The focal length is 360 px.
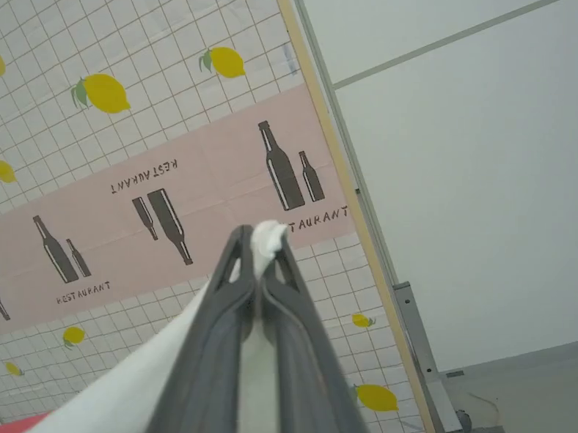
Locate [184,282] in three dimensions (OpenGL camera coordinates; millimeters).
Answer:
(-245, -155, -837)

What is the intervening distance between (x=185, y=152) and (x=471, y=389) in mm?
978

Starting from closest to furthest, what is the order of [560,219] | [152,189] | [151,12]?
[151,12], [152,189], [560,219]

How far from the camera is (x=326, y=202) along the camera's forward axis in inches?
29.36

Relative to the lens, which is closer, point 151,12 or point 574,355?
point 151,12

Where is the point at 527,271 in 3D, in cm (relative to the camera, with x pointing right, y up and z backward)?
(57.5, -13.3, -94.9)

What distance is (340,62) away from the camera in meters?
0.83

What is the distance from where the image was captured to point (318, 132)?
70.6 centimetres

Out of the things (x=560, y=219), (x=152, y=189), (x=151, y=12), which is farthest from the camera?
(x=560, y=219)

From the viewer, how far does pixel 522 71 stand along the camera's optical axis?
809 millimetres

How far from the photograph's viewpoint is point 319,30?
0.81 metres

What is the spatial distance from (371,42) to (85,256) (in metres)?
0.83

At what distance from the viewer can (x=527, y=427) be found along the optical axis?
911 mm

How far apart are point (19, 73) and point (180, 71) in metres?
0.38

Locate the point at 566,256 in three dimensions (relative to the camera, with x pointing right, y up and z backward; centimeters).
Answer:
(65.5, -9.3, -92.8)

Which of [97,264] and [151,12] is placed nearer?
[151,12]

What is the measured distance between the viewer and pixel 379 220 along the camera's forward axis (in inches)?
37.03

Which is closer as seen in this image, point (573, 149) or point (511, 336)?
point (573, 149)

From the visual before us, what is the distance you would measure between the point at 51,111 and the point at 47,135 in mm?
57

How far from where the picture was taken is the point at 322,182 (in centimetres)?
73.4

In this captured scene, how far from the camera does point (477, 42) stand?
0.80 meters

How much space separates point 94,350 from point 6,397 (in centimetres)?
42.3

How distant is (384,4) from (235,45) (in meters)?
0.35
